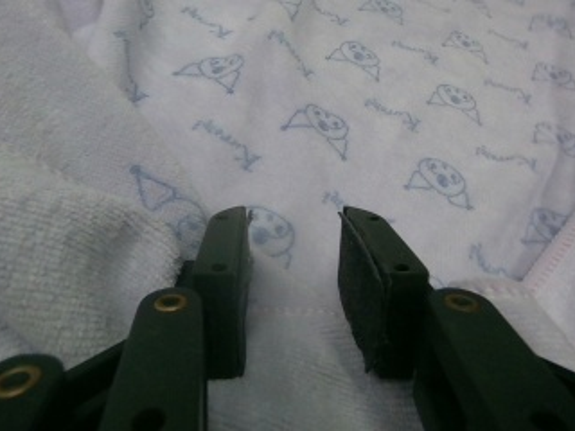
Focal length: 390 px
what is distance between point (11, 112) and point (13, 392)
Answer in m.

0.100 meters

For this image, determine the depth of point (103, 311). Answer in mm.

88 millimeters

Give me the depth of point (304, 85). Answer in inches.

7.8 inches

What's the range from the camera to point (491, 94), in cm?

23.4 centimeters

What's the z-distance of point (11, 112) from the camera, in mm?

117 millimeters

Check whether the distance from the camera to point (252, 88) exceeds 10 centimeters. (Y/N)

Y

